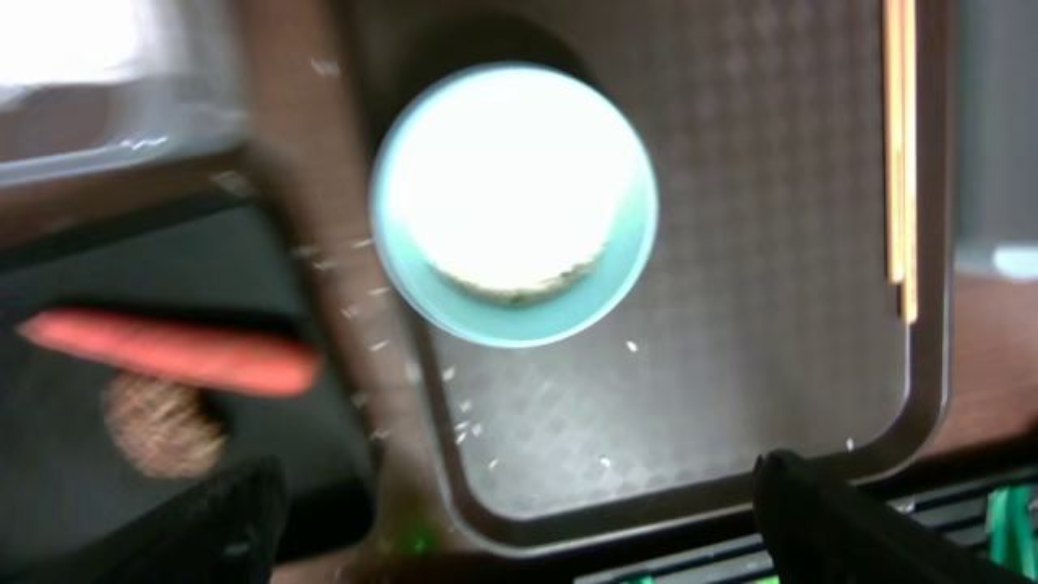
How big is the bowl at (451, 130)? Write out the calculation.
Physical size ≈ 12.5 cm
Edge pixels: (372, 205), (657, 205)
Apparent size = 657 - 372 = 285 px
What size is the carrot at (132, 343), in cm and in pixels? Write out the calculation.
Physical size ≈ 15.4 cm
Edge pixels: (20, 325), (315, 373)
Apparent size = √((315 - 20)² + (373 - 325)²) = 299 px
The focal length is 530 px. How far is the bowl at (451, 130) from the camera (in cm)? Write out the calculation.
Depth = focal length × physical size / apparent size = 530 × 12.5 / 285 = 23.2 cm
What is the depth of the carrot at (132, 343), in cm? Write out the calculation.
Depth = focal length × physical size / apparent size = 530 × 15.4 / 299 = 27.3 cm
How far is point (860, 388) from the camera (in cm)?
31.3
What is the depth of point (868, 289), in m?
0.298
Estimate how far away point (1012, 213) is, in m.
0.253
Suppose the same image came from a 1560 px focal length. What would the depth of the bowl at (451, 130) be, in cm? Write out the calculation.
Depth = focal length × physical size / apparent size = 1560 × 12.5 / 285 = 68.4 cm
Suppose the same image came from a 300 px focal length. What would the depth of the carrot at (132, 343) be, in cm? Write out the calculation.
Depth = focal length × physical size / apparent size = 300 × 15.4 / 299 = 15.5 cm
